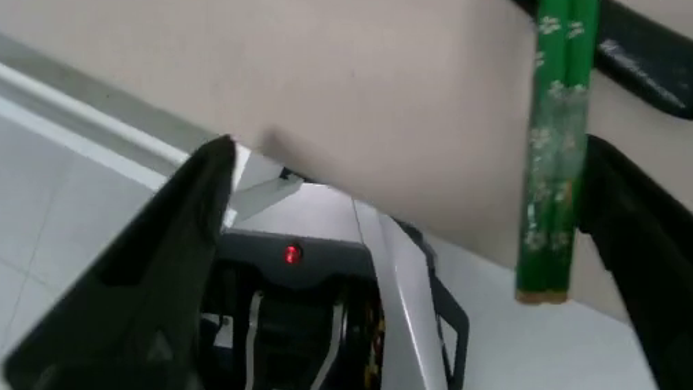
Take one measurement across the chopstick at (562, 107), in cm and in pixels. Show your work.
Physical size ≈ 1.2 cm
Edges: (532, 105), (586, 110)
Apparent size = sqrt((586 - 532)^2 + (110 - 105)^2) = 54 px
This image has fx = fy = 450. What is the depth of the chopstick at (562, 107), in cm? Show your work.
Depth = focal length * physical size / apparent size = 450 * 1.2 / 54 = 10.0 cm
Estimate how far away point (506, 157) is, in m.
0.13
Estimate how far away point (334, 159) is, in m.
0.14
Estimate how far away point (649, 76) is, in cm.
11.3
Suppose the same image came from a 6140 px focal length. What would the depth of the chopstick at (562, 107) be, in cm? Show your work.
Depth = focal length * physical size / apparent size = 6140 * 1.2 / 54 = 136.4 cm
